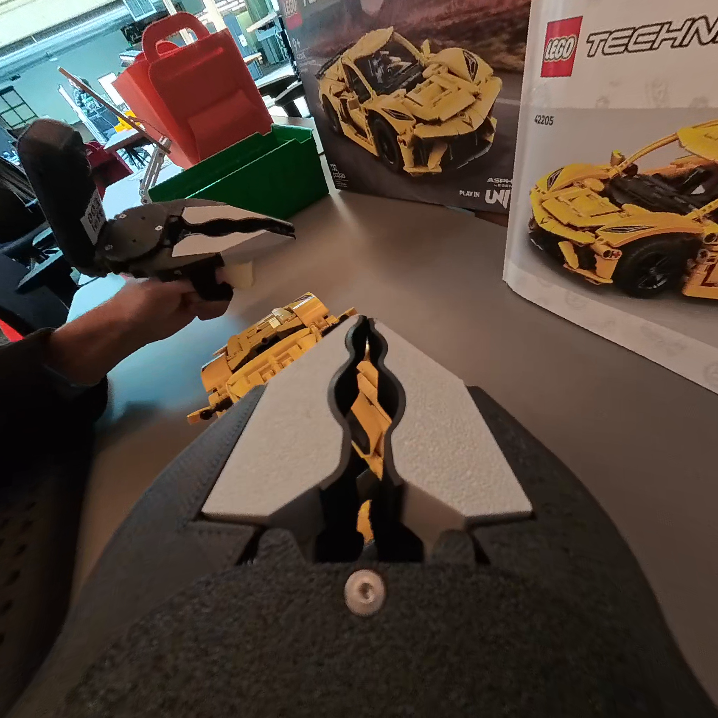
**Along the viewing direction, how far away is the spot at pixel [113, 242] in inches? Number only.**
11.8

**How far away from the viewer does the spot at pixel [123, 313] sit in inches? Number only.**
13.5

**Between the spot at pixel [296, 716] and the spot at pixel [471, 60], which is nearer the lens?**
spot at pixel [296, 716]

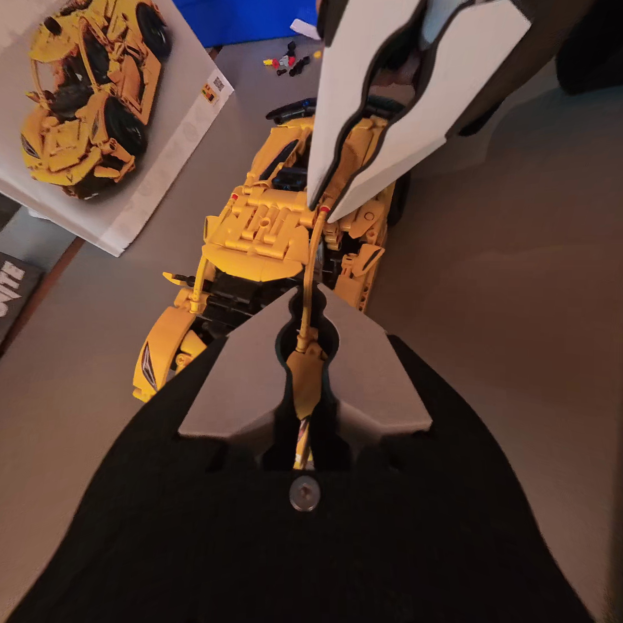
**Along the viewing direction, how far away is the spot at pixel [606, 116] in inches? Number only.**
7.9

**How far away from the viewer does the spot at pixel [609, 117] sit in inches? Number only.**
7.9

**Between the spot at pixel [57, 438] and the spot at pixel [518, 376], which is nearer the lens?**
spot at pixel [518, 376]

